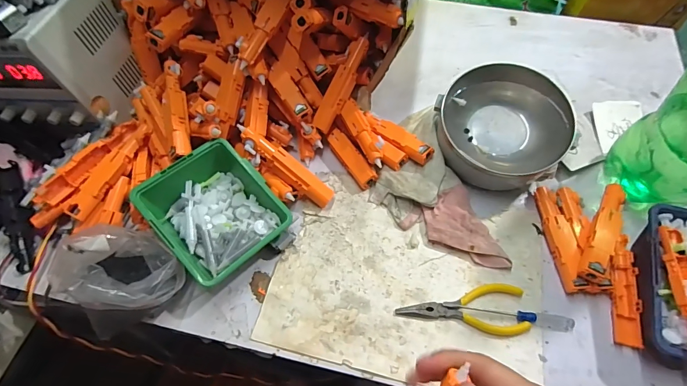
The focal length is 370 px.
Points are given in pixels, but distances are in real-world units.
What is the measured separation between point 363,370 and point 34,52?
0.423 metres

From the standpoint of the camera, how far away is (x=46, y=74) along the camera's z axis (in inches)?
14.42

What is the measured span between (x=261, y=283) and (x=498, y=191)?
0.952ft

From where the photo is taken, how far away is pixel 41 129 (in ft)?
1.379

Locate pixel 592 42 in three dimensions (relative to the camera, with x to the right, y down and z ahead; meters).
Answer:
(0.380, -0.229, 0.549)

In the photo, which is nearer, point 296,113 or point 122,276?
point 122,276

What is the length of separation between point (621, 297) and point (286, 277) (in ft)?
1.141

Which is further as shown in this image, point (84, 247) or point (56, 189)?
point (56, 189)

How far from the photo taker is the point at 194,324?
0.364m

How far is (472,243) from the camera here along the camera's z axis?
1.286 ft

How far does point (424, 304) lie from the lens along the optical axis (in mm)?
366

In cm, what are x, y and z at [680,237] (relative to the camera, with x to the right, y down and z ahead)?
(31.9, 4.2, 33.7)

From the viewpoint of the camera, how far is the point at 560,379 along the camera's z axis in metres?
0.335

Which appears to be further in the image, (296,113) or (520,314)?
(296,113)

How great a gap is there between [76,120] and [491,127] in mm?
469

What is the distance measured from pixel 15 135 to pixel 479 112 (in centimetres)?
54.2

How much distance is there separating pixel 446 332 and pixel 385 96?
316mm

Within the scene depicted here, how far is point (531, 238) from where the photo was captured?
407 millimetres

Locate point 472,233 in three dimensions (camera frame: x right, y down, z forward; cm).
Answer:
(14.3, 4.5, 39.8)

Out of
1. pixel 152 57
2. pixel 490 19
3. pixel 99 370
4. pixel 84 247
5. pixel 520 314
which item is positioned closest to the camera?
pixel 84 247

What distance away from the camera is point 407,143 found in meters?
0.431

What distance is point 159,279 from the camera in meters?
0.334

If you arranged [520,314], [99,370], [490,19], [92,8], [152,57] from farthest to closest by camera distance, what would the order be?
1. [99,370]
2. [490,19]
3. [152,57]
4. [92,8]
5. [520,314]
